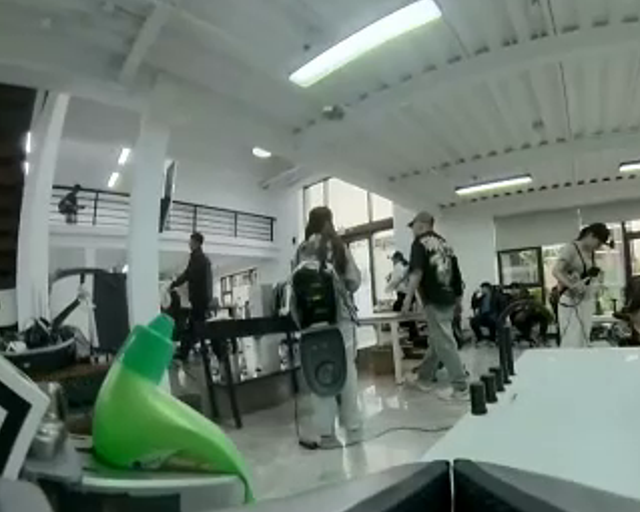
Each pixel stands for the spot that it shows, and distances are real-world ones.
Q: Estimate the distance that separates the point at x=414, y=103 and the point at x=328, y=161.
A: That's roughly 5.1 ft.
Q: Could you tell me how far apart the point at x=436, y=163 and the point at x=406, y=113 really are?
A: 4.4 ft or so.
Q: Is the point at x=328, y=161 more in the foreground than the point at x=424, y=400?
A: no
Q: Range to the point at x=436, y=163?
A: Close to 13.8 ft.
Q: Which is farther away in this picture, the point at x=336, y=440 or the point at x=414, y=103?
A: Farther: the point at x=414, y=103
